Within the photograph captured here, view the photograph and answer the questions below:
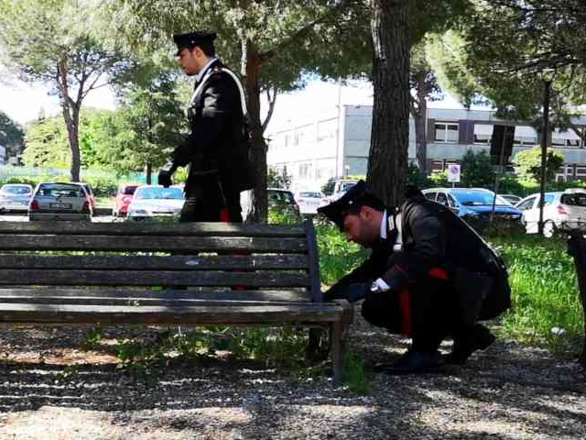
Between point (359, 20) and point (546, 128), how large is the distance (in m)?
5.98

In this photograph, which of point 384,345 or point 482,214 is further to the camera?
point 482,214

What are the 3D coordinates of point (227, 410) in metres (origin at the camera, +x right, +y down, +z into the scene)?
(-0.30, 0.86, 3.60)

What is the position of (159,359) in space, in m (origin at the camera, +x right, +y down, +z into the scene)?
(-0.75, 0.78, 4.46)

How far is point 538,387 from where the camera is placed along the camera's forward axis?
4.34m

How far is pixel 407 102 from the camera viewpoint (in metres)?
9.48

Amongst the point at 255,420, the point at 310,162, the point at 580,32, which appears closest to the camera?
the point at 255,420

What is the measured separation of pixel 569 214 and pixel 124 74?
82.1 feet

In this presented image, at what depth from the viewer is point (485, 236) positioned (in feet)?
56.3

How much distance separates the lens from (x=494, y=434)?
345cm

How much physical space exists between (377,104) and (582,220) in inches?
668

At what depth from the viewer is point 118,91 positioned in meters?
42.6

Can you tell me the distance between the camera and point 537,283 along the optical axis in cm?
723

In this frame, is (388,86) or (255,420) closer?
(255,420)

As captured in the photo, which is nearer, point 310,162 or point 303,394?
point 303,394

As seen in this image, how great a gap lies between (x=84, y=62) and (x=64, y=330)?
38.0 meters

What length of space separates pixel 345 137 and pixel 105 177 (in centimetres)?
1849

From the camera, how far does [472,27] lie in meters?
17.7

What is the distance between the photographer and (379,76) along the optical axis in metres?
9.28

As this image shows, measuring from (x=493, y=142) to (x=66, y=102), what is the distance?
30.8 metres

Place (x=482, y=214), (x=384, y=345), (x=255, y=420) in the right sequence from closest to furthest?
(x=255, y=420)
(x=384, y=345)
(x=482, y=214)

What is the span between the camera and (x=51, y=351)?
4.81 meters

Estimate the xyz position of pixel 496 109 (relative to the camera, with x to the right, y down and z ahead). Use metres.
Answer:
(7.29, -3.95, 28.69)
